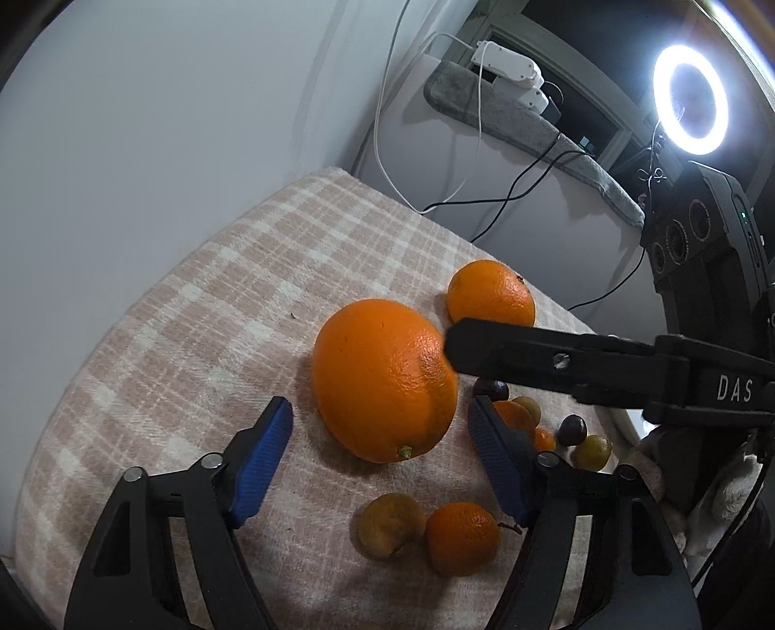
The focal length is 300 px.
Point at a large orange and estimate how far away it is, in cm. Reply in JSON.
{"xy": [383, 379], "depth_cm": 10.4}
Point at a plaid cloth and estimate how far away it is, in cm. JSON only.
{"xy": [189, 368], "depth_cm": 12.0}
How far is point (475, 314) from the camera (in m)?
0.20
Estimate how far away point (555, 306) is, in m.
0.35
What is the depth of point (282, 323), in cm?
16.2
